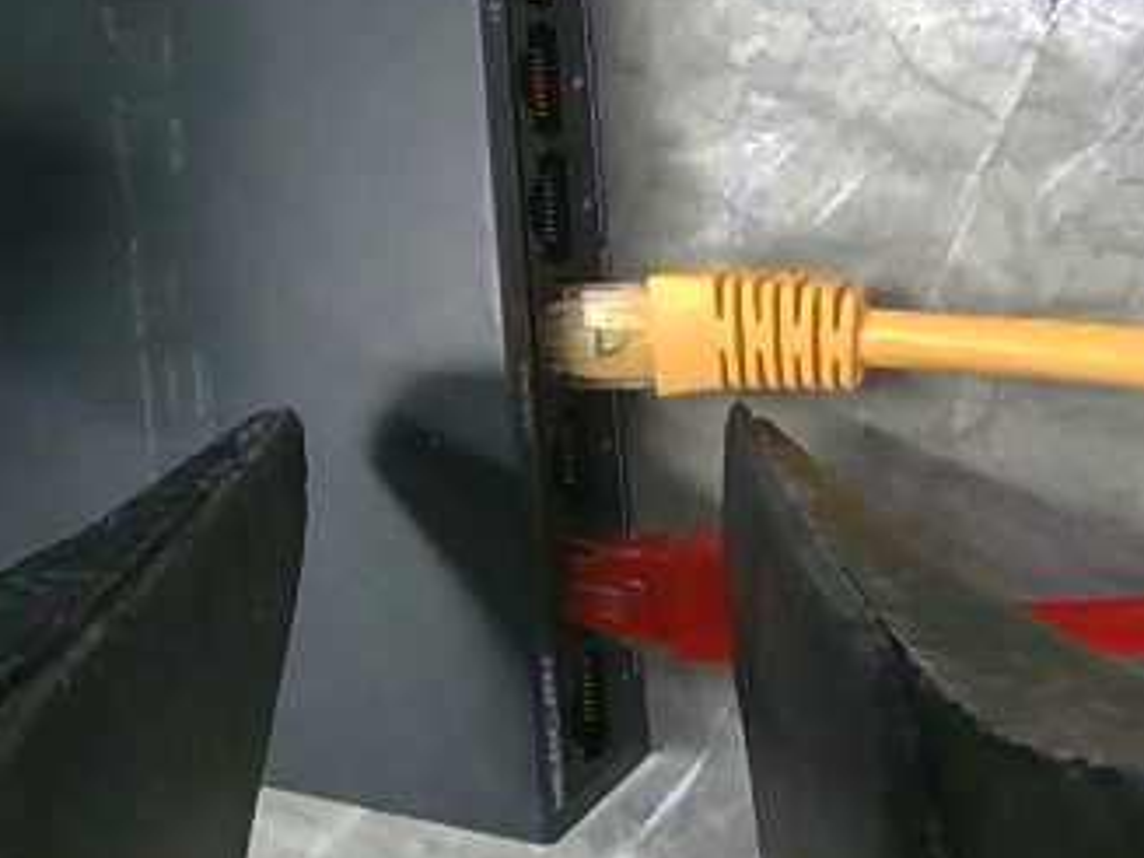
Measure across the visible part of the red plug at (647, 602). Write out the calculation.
True size ≈ 1.2 cm
Opposite edges: (647, 534), (647, 642)
Size in the image = 642 - 534 = 108 px
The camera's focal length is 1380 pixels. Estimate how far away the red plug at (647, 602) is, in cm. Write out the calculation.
Distance = focal length × true size / size in the image = 1380 × 1.2 / 108 = 15.3 cm
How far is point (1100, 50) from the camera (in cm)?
13.8
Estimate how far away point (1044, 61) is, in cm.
14.1
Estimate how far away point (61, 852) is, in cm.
8.0
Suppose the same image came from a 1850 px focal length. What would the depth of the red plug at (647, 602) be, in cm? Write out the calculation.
Distance = focal length × true size / size in the image = 1850 × 1.2 / 108 = 20.6 cm
